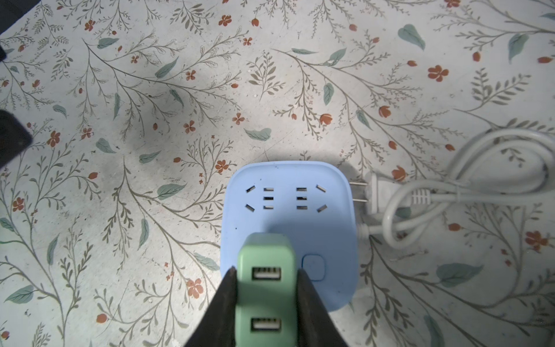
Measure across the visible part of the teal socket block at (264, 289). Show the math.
Actual size: about 2.4 cm
Endpoints: (237, 289), (295, 289)
Apparent size = 295 - 237 = 58 px
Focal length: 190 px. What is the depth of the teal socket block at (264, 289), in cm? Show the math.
Distance from the camera = focal length * actual size / apparent size = 190 * 2.4 / 58 = 7.9 cm
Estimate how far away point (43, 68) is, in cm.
27.3
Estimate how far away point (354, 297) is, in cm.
15.0
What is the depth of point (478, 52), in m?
0.18
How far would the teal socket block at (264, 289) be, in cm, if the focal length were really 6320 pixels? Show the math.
Distance from the camera = focal length * actual size / apparent size = 6320 * 2.4 / 58 = 261.5 cm
